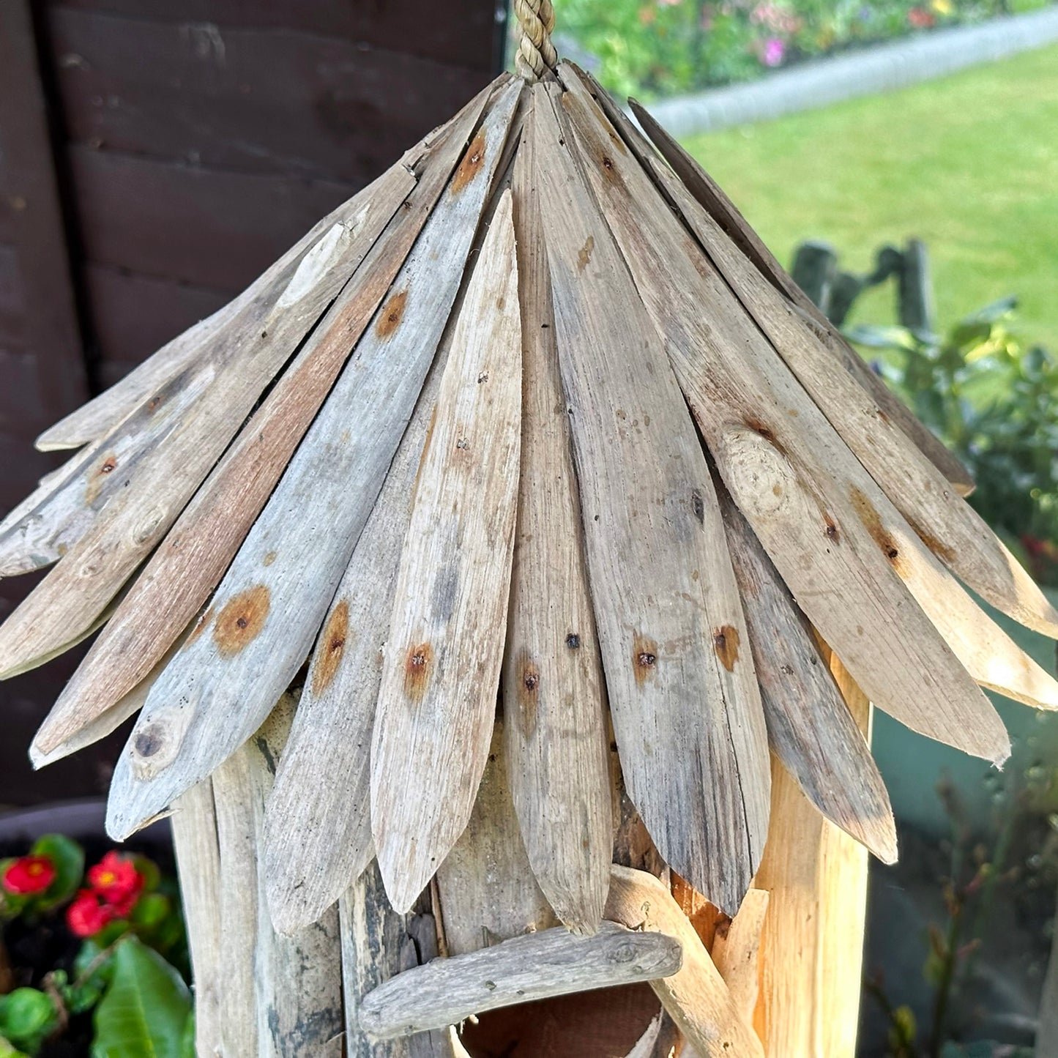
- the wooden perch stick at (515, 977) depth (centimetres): 45
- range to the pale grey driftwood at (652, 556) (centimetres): 41
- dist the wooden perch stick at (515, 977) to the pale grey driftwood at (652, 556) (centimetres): 13
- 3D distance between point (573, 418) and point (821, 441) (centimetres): 7
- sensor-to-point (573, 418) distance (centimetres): 42
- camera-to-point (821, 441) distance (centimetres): 45
